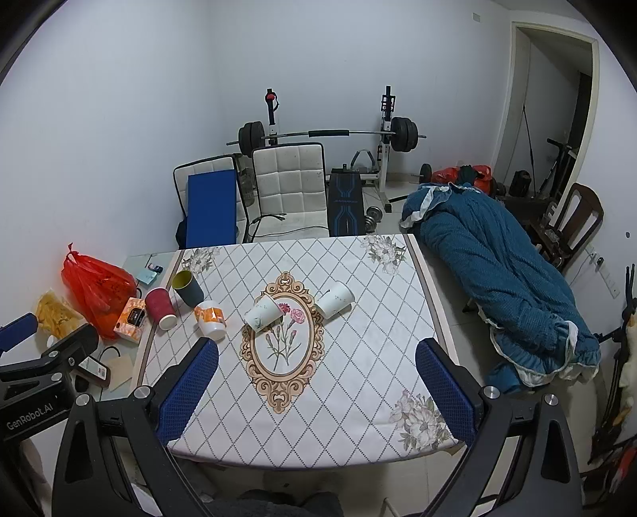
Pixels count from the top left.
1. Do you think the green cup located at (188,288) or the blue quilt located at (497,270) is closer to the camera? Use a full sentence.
Between the blue quilt located at (497,270) and the green cup located at (188,288), the nearer to the camera turns out to be the green cup.
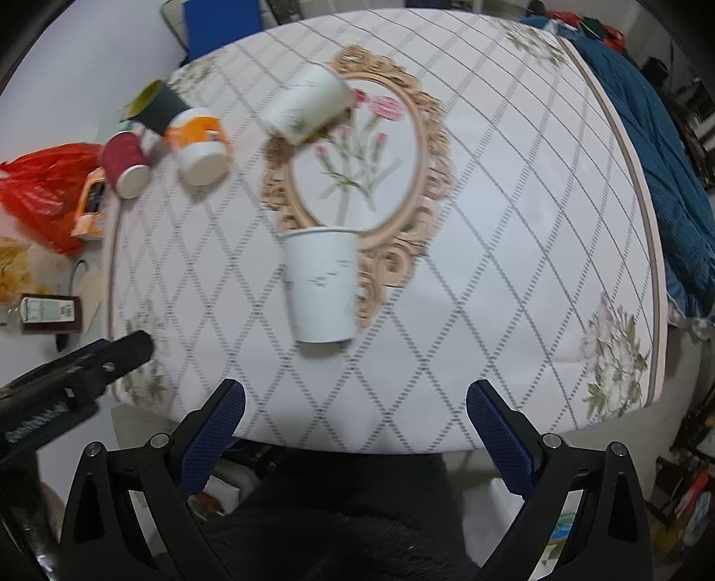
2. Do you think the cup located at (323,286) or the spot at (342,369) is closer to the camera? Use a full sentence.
Between the spot at (342,369) and the cup located at (323,286), the nearer to the camera turns out to be the cup located at (323,286).
